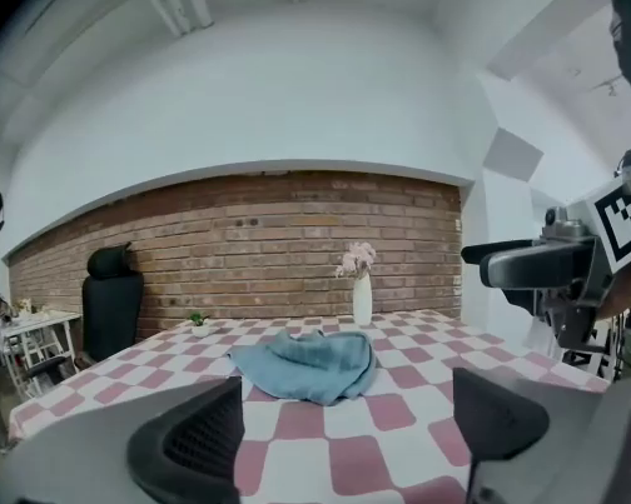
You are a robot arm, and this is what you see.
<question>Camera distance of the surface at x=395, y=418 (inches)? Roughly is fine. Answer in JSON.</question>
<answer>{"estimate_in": 8}</answer>
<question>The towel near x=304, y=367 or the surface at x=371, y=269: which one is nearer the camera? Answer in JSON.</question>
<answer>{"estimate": "towel near x=304, y=367"}</answer>
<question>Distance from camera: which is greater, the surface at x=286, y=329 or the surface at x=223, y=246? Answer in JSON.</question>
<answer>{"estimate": "surface at x=223, y=246"}</answer>
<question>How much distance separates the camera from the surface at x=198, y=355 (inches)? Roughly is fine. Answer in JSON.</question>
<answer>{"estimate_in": 18}</answer>
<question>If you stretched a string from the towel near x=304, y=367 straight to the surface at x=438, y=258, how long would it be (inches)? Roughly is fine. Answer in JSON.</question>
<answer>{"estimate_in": 33}</answer>
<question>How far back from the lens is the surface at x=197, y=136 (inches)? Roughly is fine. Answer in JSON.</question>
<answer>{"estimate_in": 31}</answer>
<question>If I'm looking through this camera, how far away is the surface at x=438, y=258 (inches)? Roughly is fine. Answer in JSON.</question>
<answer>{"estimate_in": 33}</answer>
